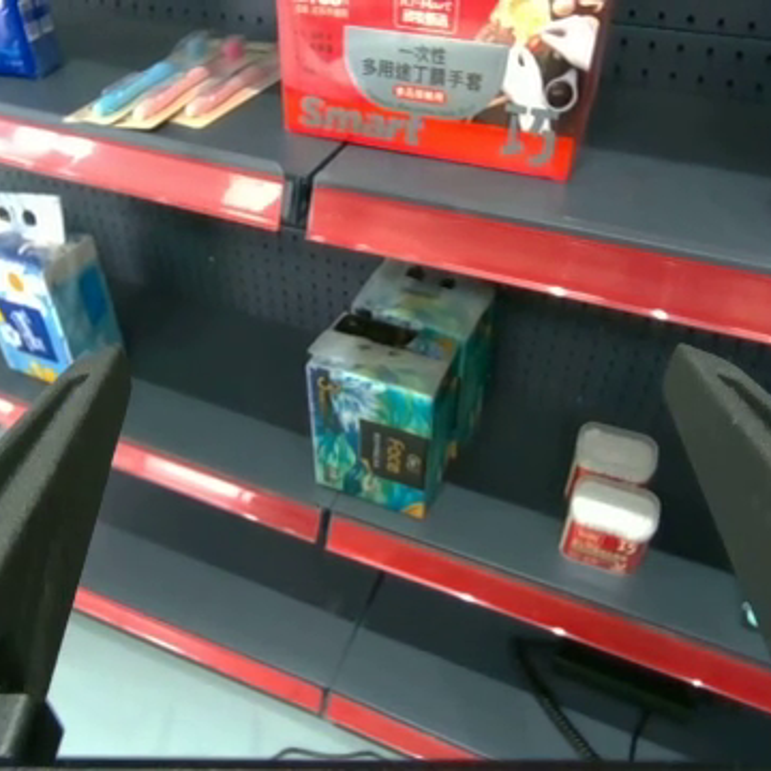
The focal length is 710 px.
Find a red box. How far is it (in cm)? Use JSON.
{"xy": [442, 78], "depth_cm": 49.9}
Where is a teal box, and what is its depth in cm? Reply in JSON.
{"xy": [384, 403], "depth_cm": 66.6}
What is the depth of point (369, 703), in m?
0.939
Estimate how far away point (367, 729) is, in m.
0.947
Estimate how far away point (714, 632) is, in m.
0.674
